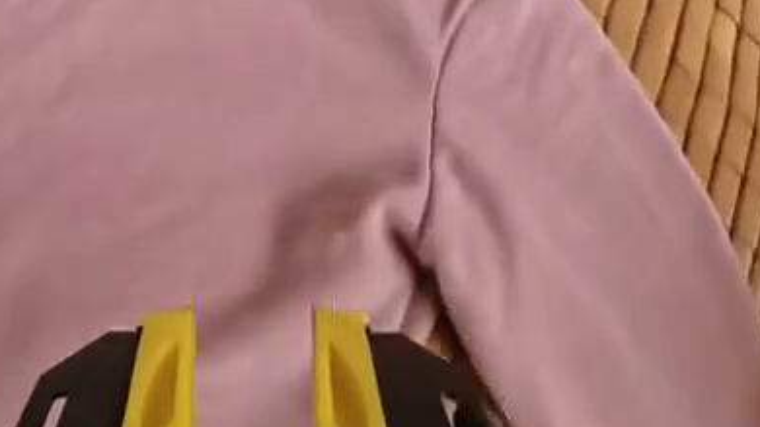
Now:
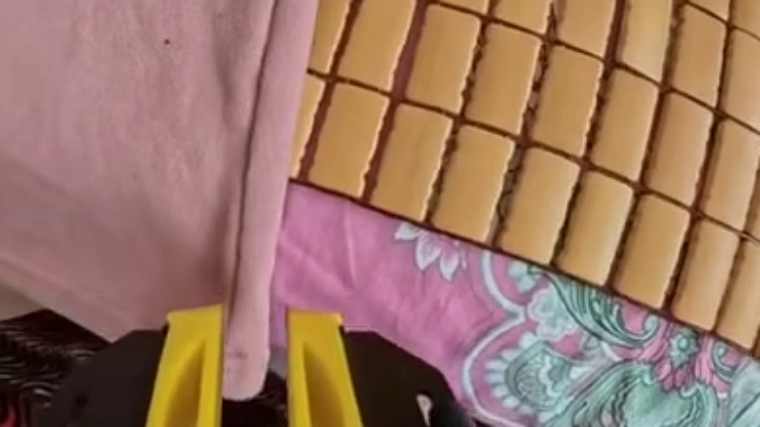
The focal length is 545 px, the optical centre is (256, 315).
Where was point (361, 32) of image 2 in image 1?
out of view
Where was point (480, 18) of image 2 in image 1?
out of view
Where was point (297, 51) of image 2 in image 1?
out of view
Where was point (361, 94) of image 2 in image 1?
out of view
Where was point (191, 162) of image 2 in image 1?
out of view
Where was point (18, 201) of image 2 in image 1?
out of view
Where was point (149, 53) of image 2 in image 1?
out of view
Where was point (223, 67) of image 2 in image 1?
out of view
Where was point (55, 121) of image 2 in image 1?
out of view
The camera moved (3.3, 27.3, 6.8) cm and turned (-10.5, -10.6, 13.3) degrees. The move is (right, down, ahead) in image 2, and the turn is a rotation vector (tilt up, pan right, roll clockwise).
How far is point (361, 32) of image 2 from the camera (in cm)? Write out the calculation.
Match in image 1: out of view, so can't triangulate
Depth by eye ~ 18.2 cm
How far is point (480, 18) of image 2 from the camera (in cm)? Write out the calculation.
Match in image 1: out of view, so can't triangulate
Depth by eye ~ 17.3 cm
